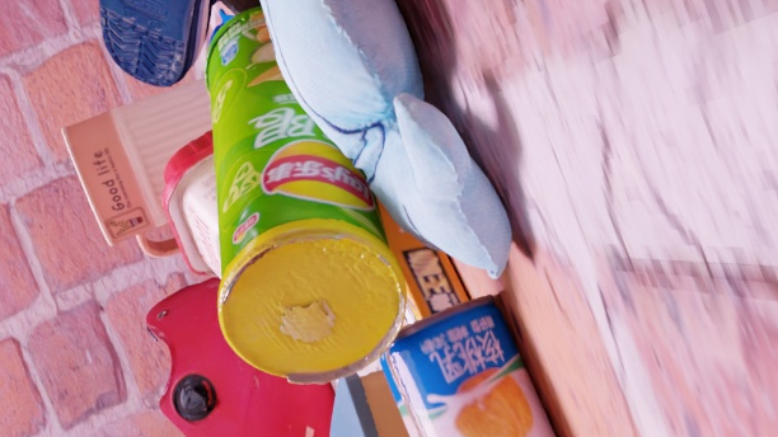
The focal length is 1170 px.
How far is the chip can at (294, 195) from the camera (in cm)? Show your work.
Opposite edges: (220, 25), (341, 378)
Actual size parallel to the image plane ≈ 16.7 cm
Apparent size = sqrt((341 - 220)^2 + (378 - 25)^2) = 373 px
Depth = focal length * actual size / apparent size = 1170 * 16.7 / 373 = 52.4 cm
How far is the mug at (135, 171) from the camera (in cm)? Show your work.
Opposite edges: (74, 166), (210, 114)
Actual size parallel to the image plane ≈ 9.7 cm
Apparent size = sqrt((210 - 74)^2 + (166 - 114)^2) = 146 px
Depth = focal length * actual size / apparent size = 1170 * 9.7 / 146 = 77.7 cm
